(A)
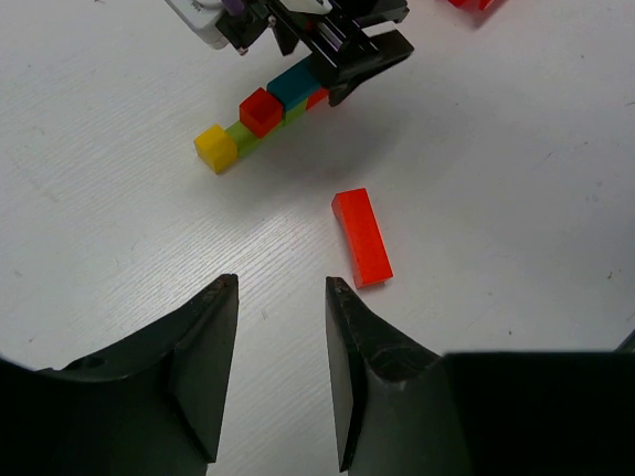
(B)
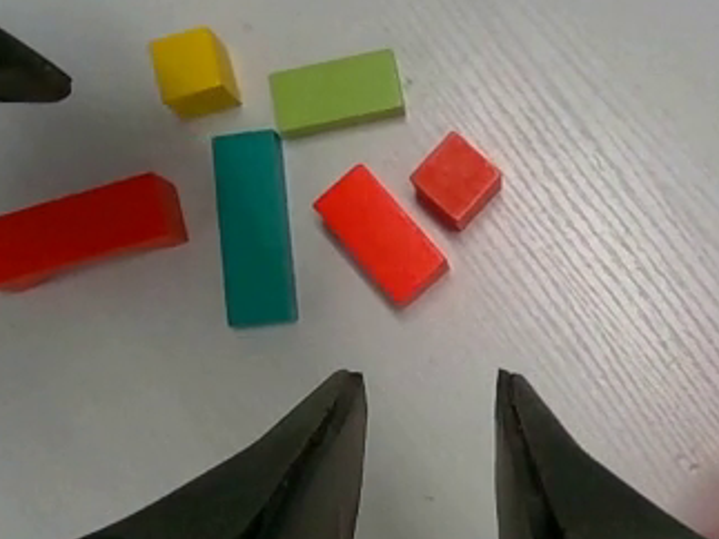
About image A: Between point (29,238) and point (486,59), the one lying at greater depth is point (486,59).
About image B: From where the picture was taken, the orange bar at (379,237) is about 32.6 cm away.
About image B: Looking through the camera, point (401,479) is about 33.7 cm away.
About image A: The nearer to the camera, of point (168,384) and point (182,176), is point (168,384).
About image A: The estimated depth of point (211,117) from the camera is 37.5 cm.
